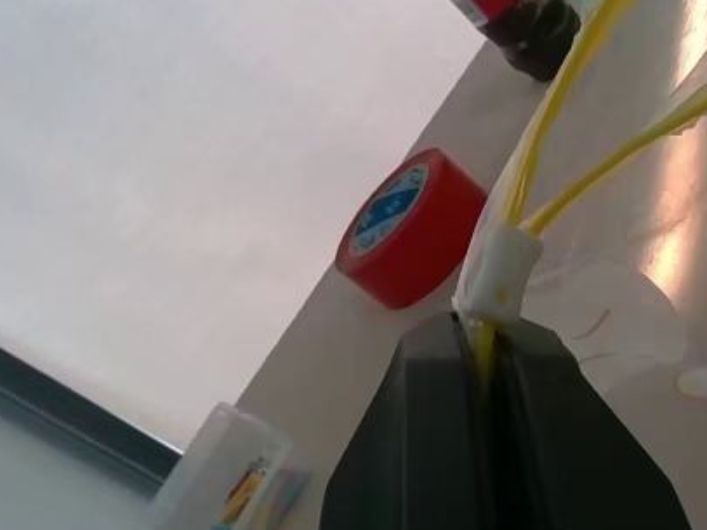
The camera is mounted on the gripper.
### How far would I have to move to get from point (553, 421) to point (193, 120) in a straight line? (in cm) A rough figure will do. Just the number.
83

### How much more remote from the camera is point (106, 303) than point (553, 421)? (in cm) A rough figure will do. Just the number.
78

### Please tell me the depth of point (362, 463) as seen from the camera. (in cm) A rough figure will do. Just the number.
7

